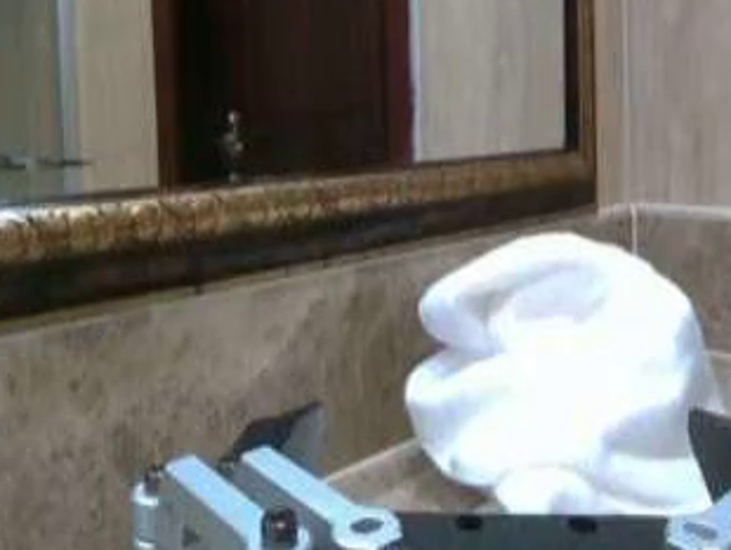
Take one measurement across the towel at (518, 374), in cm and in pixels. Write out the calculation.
Actual span ≈ 21.3 cm
Endpoints: (413, 374), (710, 374)
Span in the image = 710 − 413 = 297 px
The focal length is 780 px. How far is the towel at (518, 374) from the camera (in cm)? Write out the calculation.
Depth = focal length × actual span ÷ span in the image = 780 × 21.3 ÷ 297 = 55.9 cm
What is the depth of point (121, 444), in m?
0.46
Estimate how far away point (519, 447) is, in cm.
50.0
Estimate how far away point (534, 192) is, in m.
0.74
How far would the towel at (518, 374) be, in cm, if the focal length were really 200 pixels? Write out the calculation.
Depth = focal length × actual span ÷ span in the image = 200 × 21.3 ÷ 297 = 14.3 cm
